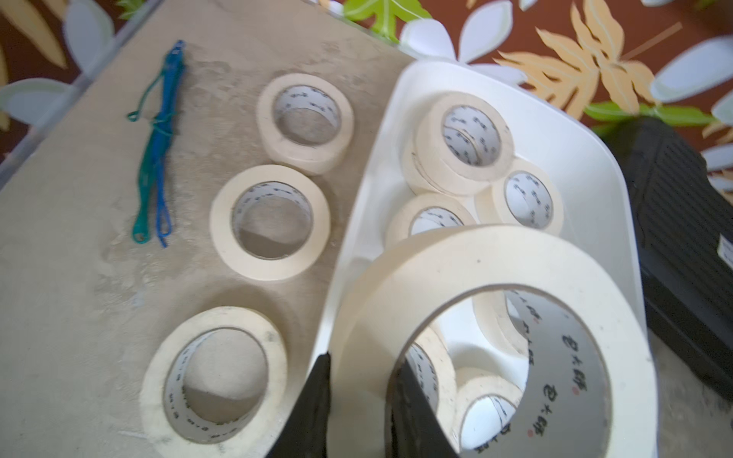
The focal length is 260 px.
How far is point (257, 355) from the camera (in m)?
0.26
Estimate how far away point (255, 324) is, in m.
0.23
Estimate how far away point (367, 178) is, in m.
0.24
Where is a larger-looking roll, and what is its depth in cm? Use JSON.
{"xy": [464, 144], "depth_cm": 36.2}
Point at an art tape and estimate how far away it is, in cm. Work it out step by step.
Position in the image: (294, 91)
Edge pixels: (257, 104), (350, 140)
Span in the image = √((350 - 257)² + (140 - 104)²) = 100 px
Physical span ≈ 11.2 cm
Distance from the camera = focal length · physical span / span in the image = 260 · 11.2 / 100 = 29.1 cm
